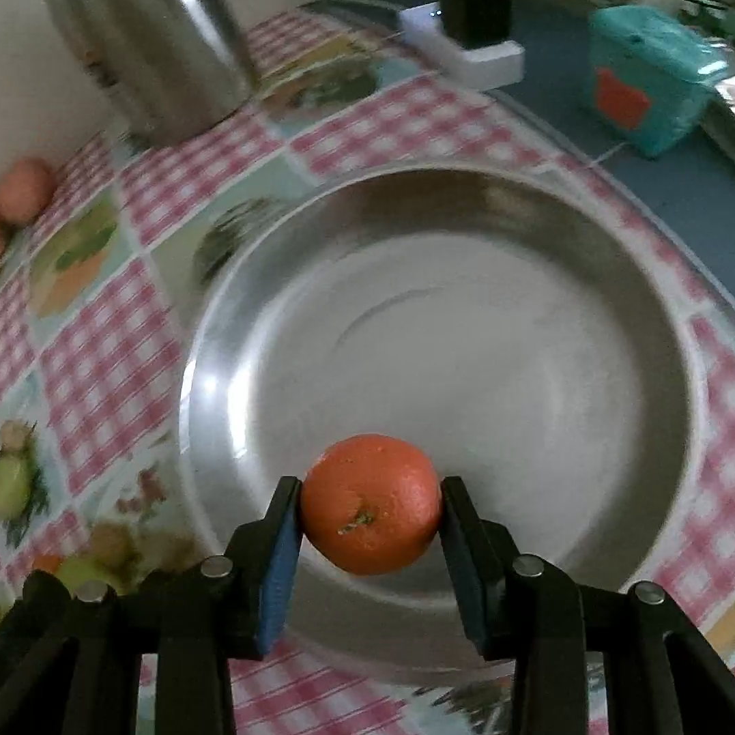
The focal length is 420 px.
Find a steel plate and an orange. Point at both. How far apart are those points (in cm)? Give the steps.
Steel plate: at (461, 310), depth ≈ 19.7 cm
Orange: at (370, 498), depth ≈ 9.8 cm
Difference across the image ≈ 7.7 cm
Depth difference = 19.7 − 9.8 = 9.9 cm
Total distance = √(difference across the image² + depth difference²) = √(7.7² + 9.9²) = 12.5 cm
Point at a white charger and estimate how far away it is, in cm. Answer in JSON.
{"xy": [488, 67], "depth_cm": 22.1}
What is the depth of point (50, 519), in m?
0.211
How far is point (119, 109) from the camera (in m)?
0.247
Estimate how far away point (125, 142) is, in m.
0.307
